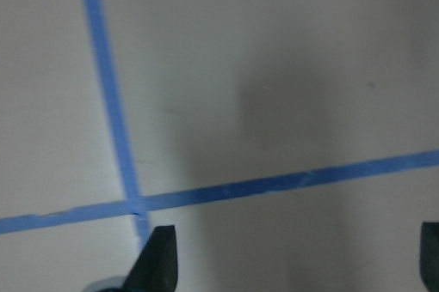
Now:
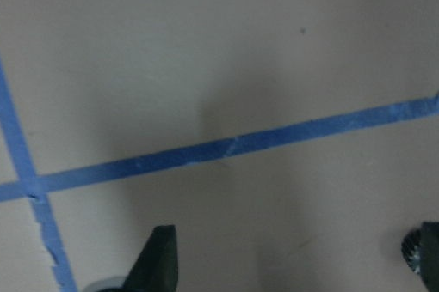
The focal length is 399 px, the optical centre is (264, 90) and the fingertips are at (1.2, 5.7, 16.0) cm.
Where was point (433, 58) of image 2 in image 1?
out of view
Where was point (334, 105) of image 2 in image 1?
[395, 147]
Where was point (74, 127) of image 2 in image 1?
[175, 158]
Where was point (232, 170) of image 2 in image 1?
[304, 199]
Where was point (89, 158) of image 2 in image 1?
[184, 184]
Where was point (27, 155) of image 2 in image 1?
[135, 179]
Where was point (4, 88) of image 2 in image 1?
[121, 124]
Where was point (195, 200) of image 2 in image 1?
[271, 223]
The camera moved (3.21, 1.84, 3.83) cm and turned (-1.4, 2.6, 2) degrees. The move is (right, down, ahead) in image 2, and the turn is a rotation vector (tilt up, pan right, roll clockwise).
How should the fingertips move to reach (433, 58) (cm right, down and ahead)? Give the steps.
In image 1: out of view, so can't triangulate
Depth ~ 19.7 cm
Right of the camera = (x - centre x) * depth / focal length = (433 - 264) * 19.7 / 399 = 8.3 cm
Down from the camera = (y - centre y) * depth / focal length = (58 - 90) * 19.7 / 399 = -1.6 cm
From the fingertips = (right, down, depth) - fingertips = (8.3, -1.6, 19.7) - (1.2, 5.7, 16.0) = (7.1, -7.3, 3.7) cm
If I closed now, would that point be between the fingertips? no
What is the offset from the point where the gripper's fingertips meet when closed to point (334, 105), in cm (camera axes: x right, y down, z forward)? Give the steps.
In image 1: (395, 147)
Lens distortion: small
Corrected for the turn = (395, 147) rotated by (1.4, -2.6, -2) degrees = (377, 132)
Disparity in x = 377 - 334 = 43 px
Pixels from centre = 377 - 264 = 113 px
Depth = (focal length * move right - pixels from centre * move ahead) / disparity = (399 * 3.21 - 113 * 3.83) / 43 = (1280.79 - 432.79) / 43 = 848 / 43 = 19.7 cm
Right of the camera = (x - centre x) * depth / focal length = (334 - 264) * 19.7 / 399 = 3.5 cm
Down from the camera = (y - centre y) * depth / focal length = (105 - 90) * 19.7 / 399 = 0.7 cm
From the fingertips = (right, down, depth) - fingertips = (3.5, 0.7, 19.7) - (1.2, 5.7, 16.0) = (2.3, -5.0, 3.7) cm
If I closed now, would that point be between the fingertips? no
